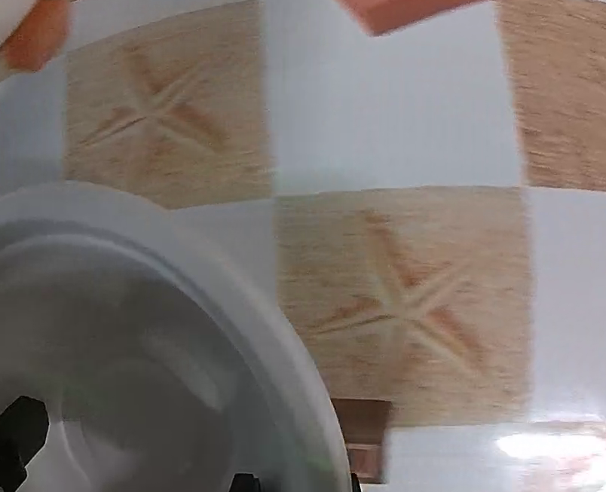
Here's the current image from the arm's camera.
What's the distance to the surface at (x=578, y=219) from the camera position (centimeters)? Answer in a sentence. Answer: The range from the camera to the surface at (x=578, y=219) is 11.5 centimeters.
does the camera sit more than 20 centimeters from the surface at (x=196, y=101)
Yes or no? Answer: No.
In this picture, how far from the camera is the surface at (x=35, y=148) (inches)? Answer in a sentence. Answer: From where the picture was taken, the surface at (x=35, y=148) is about 5.5 inches away.
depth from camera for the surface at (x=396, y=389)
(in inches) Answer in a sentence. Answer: The distance from the camera to the surface at (x=396, y=389) is 4.7 inches.
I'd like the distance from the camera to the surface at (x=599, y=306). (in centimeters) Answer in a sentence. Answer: The distance between the lens and the surface at (x=599, y=306) is 11.3 centimeters.
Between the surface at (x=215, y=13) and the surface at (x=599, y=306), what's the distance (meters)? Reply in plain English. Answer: Straight-line distance, the surface at (x=215, y=13) to the surface at (x=599, y=306): 0.142 meters.
